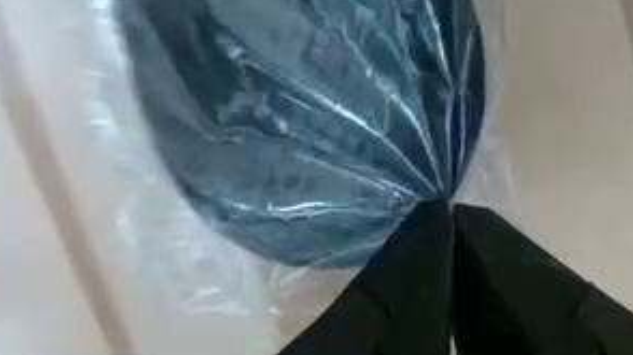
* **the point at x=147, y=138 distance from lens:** 16 centimeters
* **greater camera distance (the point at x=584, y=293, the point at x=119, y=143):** the point at x=119, y=143
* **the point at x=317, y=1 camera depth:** 13 centimeters
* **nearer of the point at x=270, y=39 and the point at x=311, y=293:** the point at x=270, y=39
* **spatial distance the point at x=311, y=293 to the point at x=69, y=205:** 6 centimeters
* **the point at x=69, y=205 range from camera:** 17 centimeters
